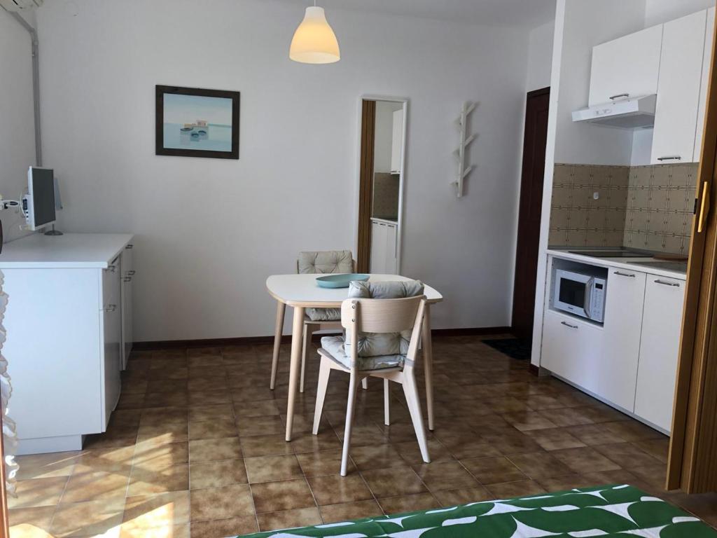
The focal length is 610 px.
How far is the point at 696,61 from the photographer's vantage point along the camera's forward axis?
3258 millimetres

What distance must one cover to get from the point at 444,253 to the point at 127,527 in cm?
349

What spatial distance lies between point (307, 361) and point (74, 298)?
145 cm

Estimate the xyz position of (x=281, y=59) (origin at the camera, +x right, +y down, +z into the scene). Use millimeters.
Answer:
(-575, -1568, 4547)

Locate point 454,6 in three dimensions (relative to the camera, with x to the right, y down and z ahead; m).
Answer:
(0.71, -1.94, 4.48)

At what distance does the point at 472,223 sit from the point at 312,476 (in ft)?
10.1

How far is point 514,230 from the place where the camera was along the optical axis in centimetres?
533

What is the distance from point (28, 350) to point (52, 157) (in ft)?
6.34

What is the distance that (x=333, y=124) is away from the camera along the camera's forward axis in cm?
473

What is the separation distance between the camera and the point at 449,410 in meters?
3.54

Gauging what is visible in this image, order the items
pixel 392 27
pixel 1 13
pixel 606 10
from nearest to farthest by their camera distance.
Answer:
pixel 1 13 < pixel 606 10 < pixel 392 27

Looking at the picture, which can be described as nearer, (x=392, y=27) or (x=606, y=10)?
(x=606, y=10)

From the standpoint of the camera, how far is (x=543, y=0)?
4293mm

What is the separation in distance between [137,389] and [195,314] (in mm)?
1014

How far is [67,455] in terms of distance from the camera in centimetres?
282

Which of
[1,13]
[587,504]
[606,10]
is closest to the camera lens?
[587,504]

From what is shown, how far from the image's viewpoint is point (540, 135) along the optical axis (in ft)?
16.3

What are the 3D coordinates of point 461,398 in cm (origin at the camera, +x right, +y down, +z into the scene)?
(64, 80, 375)

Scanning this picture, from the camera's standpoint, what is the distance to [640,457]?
2998 mm

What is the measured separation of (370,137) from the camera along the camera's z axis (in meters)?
4.82

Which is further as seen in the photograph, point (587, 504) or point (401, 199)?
point (401, 199)

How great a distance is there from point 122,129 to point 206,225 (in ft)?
2.90

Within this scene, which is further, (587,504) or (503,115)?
(503,115)
